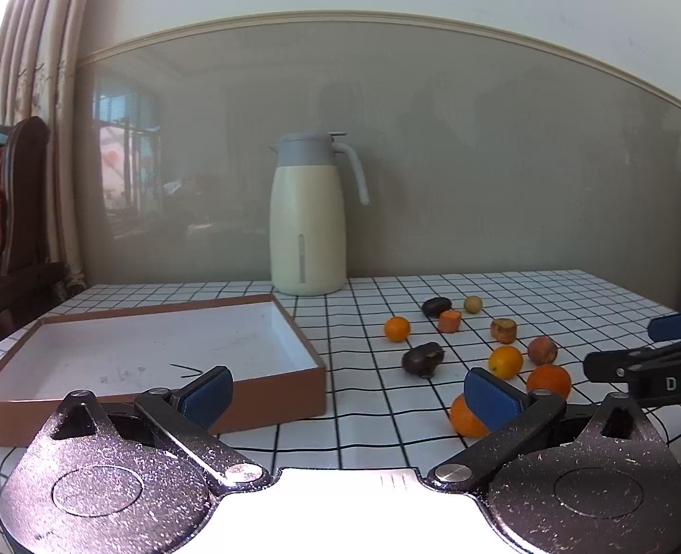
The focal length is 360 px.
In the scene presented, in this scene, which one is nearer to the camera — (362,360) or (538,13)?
(362,360)

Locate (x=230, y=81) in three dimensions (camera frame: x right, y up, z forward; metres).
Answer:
(-0.227, 0.400, 0.631)

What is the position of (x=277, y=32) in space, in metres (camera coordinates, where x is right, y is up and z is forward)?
(-0.133, 0.508, 0.610)

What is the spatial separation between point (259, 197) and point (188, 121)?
0.754 feet

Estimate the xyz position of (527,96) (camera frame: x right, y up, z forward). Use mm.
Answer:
(423, 415, 661)

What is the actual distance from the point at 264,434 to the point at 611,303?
0.607 metres

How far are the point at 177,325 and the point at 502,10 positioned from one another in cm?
94.4

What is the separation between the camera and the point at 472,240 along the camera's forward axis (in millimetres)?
732

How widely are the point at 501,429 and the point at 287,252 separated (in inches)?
20.71

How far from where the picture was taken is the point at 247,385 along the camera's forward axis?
0.251 meters

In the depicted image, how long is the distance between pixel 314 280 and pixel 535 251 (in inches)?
20.70

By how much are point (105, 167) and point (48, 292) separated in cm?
30.7

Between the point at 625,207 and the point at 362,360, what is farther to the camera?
the point at 625,207

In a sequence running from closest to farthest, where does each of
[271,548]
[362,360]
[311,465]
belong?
[271,548] < [311,465] < [362,360]

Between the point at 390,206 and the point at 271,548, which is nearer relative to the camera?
the point at 271,548

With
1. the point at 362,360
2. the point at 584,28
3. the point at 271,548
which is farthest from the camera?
the point at 584,28

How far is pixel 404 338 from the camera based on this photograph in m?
0.418

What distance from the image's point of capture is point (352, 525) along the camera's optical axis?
0.154 ft

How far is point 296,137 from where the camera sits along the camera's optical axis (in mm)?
547

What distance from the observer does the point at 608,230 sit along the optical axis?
2.438 feet

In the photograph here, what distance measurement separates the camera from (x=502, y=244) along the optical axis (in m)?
0.737

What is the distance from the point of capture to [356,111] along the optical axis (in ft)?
2.167

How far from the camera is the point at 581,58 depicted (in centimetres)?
63.5
